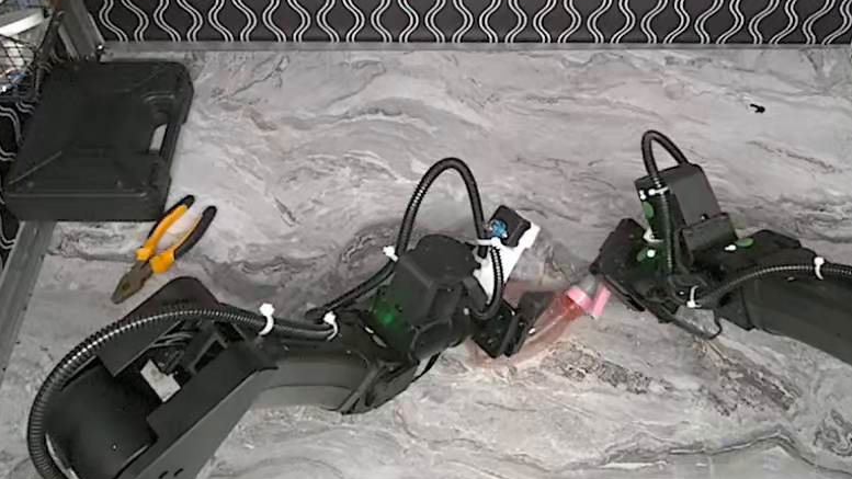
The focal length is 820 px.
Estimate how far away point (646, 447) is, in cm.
86.2
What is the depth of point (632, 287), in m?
0.83
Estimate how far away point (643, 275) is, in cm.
80.6
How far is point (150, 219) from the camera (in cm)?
102.2
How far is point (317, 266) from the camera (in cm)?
100.1
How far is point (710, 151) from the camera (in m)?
1.11
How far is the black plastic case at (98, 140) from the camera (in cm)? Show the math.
Edge pixels: (20, 140), (177, 140)
True size ≈ 19.4 cm
Apparent size = 177 - 20 = 157 px
Depth = focal length * true size / apparent size = 820 * 19.4 / 157 = 101.3 cm
